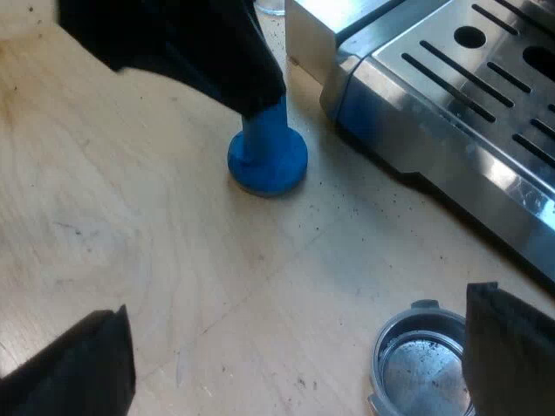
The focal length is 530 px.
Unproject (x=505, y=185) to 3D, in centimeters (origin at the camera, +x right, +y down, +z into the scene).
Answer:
(11.6, -1.2, 27.2)

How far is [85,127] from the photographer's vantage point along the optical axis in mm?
365

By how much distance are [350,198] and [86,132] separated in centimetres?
18.2

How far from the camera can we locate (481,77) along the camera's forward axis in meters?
0.304

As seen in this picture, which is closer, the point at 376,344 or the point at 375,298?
the point at 376,344

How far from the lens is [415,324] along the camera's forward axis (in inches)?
10.25

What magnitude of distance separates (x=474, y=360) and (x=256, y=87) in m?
0.133

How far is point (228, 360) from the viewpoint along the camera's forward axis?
283 mm

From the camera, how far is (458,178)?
28.9cm

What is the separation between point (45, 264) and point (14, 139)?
10.0cm

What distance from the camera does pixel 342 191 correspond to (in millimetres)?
335

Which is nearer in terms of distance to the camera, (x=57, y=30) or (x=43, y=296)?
(x=43, y=296)

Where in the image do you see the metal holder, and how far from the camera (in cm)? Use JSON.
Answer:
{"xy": [421, 361], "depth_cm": 26.3}

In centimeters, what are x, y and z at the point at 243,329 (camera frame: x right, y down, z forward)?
(-1.8, 6.6, 29.1)

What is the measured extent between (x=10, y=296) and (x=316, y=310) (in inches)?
6.78

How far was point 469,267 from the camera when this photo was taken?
1.005 ft

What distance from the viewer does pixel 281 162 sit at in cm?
32.4

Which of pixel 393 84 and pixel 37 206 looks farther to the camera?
pixel 37 206
